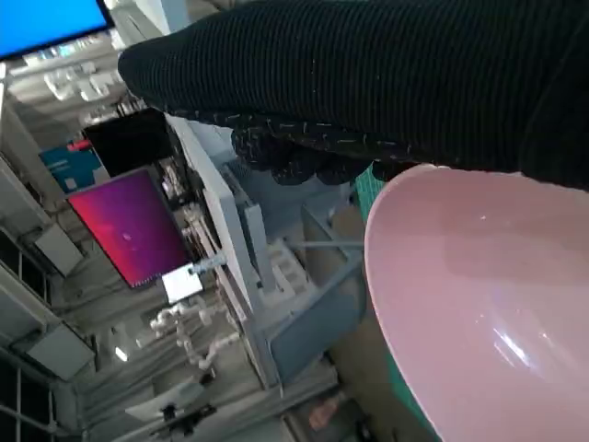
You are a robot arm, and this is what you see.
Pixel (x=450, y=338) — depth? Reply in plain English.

Close to 217 millimeters.

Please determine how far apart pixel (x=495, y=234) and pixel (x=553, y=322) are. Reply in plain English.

~54 millimeters

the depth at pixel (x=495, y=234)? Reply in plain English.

About 187 millimeters from the camera.

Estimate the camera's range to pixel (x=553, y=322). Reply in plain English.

Pixel (x=553, y=322) sits about 188 millimeters away.

